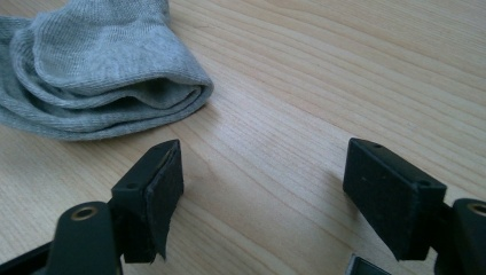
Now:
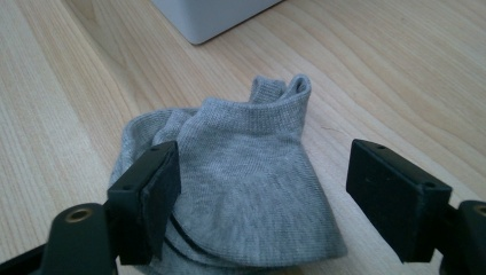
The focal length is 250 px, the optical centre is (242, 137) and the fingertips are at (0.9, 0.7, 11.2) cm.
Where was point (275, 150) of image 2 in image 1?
[141, 30]
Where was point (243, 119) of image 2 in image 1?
[106, 10]
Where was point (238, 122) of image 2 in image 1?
[103, 13]
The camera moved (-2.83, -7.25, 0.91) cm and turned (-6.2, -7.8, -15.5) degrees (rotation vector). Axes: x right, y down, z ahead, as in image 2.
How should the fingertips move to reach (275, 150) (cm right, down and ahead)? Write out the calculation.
Match in image 1: (141, 30)
Lens distortion: small
With the camera's turn undone = (141, 30) rotated by (6.2, 7.8, 15.5) degrees = (210, -18)
Disparity in y = -18 - 150 = -168 px
Pixels from centre = -18 - 137 = -155 px
Depth = (focal length × move down - pixels from centre × move ahead) / disparity = (250 × (-7.25) - (-155) × 0.91) / (-168) = (-1812.5 - (-141.05)) / (-168) = -1671.45 / (-168) = 9.9 cm
Right of the camera = (x - centre x) × depth / focal length = (275 - 242) × 9.9 / 250 = 1.3 cm
Down from the camera = (y - centre y) × depth / focal length = (150 - 137) × 9.9 / 250 = 0.5 cm
From the fingertips = (right, down, depth) - fingertips = (1.3, 0.5, 9.9) - (0.9, 0.7, 11.2) = (0.4, -0.2, -1.3) cm
Would the fingertips close on that exact spot? yes
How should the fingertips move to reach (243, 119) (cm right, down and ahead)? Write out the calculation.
Match in image 1: (106, 10)
Lens distortion: small
With the camera's turn undone = (106, 10) rotated by (6.2, 7.8, 15.5) degrees = (181, -46)
Disparity in y = -46 - 119 = -165 px
Pixels from centre = -46 - 137 = -183 px
Depth = (focal length × move down - pixels from centre × move ahead) / disparity = (250 × (-7.25) - (-183) × 0.91) / (-165) = (-1812.5 - (-166.53)) / (-165) = -1645.97 / (-165) = 10.0 cm
Right of the camera = (x - centre x) × depth / focal length = (243 - 242) × 10.0 / 250 = 0.0 cm
Down from the camera = (y - centre y) × depth / focal length = (119 - 137) × 10.0 / 250 = -0.7 cm
From the fingertips = (right, down, depth) - fingertips = (0.0, -0.7, 10.0) - (0.9, 0.7, 11.2) = (-0.9, -1.4, -1.2) cm
Would the fingertips close on that exact spot? maybe
